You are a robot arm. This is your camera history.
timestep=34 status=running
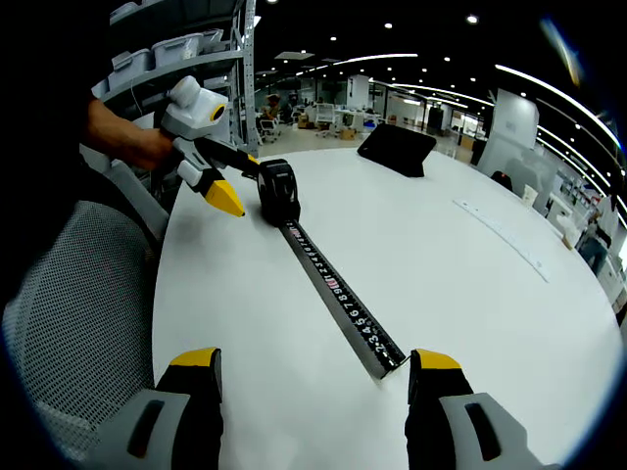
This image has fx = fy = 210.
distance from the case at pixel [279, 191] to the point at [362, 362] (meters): 0.225
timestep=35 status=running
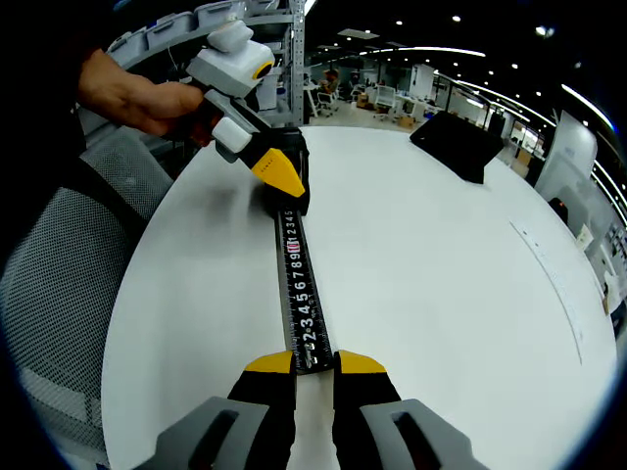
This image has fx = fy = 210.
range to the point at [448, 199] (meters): 0.276
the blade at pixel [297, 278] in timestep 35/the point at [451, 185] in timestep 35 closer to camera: blade at pixel [297, 278] in timestep 35
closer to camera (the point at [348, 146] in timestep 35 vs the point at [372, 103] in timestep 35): point at [348, 146] in timestep 35
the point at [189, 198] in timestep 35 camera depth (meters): 0.248
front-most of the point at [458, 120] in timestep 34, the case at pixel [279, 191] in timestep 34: case at pixel [279, 191] in timestep 34
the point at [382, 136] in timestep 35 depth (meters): 0.464
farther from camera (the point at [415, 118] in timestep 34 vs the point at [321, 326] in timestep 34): point at [415, 118] in timestep 34
